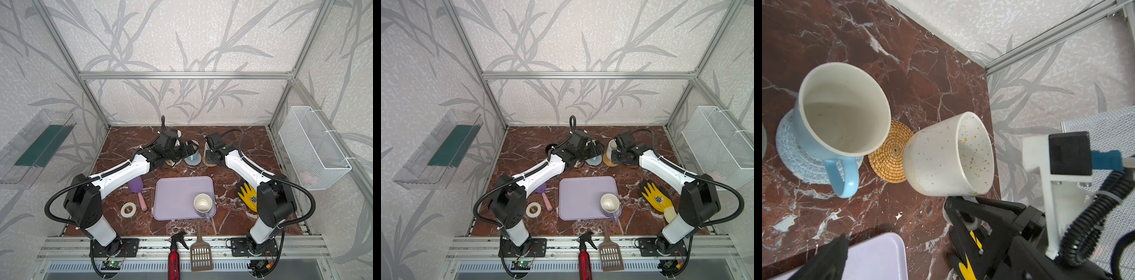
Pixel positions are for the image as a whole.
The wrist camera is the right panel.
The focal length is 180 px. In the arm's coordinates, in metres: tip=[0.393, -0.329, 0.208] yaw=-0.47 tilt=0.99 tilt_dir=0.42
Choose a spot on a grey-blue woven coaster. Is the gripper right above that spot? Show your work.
Grey-blue woven coaster: pixel (793, 151)
Spot straight below the gripper: (823, 217)
Gap right in the image ≈ -0.044 m
Gap up in the image ≈ 0.075 m
Image right, in the arm's axes = (cos(yaw), sin(yaw)) = (cos(-0.47), sin(-0.47)) = (0.892, -0.453)
Image up, in the arm's axes = (-sin(yaw), cos(yaw)) = (0.453, 0.892)
Move = gap right × image right + gap up × image up = -0.044 × (0.892, -0.453) + 0.075 × (0.453, 0.892) = (-0.005, 0.087) m
Target = tip + move = (0.393, -0.329) + (-0.005, 0.087) = (0.388, -0.242) m
Length of the move = √((-0.005)² + 0.087²) = 0.087 m
Lined up (within 0.02 m)? 0.087 ≥ 0.02, so no
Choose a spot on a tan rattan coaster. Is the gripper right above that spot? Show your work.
Tan rattan coaster: pixel (892, 156)
Spot straight below the gripper: (823, 217)
Gap right in the image ≈ 0.097 m
Gap up in the image ≈ 0.087 m
Image right, in the arm's axes = (cos(yaw), sin(yaw)) = (cos(-0.47), sin(-0.47)) = (0.892, -0.453)
Image up, in the arm's axes = (-sin(yaw), cos(yaw)) = (0.453, 0.892)
Move = gap right × image right + gap up × image up = 0.097 × (0.892, -0.453) + 0.087 × (0.453, 0.892) = (0.126, 0.034) m
Target = tip + move = (0.393, -0.329) + (0.126, 0.034) = (0.519, -0.295) m
Length of the move = √(0.126² + 0.034²) = 0.131 m
Lined up (within 0.02 m)? 0.131 ≥ 0.02, so no
